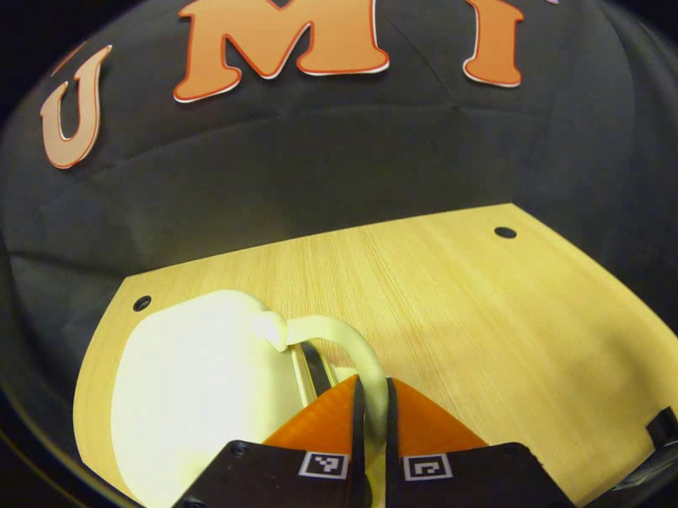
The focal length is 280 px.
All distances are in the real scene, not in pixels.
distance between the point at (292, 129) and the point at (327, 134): 6.6 cm
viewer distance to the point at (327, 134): 45.0 cm
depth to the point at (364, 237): 59.8 cm
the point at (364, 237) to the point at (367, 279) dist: 13.4 cm
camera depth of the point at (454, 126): 45.1 cm
